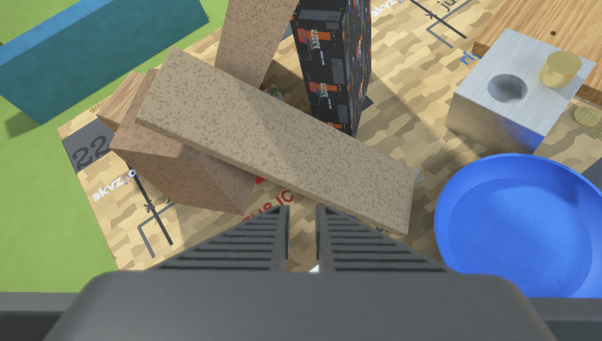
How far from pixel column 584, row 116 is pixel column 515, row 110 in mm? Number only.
89
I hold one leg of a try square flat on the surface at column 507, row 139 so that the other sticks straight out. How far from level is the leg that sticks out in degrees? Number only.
0
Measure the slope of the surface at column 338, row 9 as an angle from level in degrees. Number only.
0
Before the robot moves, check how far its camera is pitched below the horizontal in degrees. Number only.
61
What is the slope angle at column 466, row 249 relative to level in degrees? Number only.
0
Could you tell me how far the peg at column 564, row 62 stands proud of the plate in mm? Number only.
16
